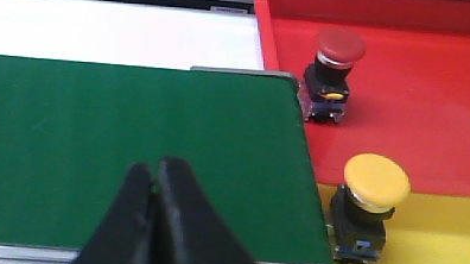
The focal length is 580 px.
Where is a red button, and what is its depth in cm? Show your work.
Pixel: (338, 43)
Edges: (317, 45), (364, 45)
Span in the image = 364 - 317 = 47 px
Real span ≈ 3.6 cm
Distance = focal length × real span / span in the image = 580 × 3.6 / 47 = 44.4 cm
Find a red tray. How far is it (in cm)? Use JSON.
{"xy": [444, 83], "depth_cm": 53.6}
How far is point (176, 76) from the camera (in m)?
0.416
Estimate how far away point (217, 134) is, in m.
0.378
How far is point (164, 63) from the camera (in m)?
0.534
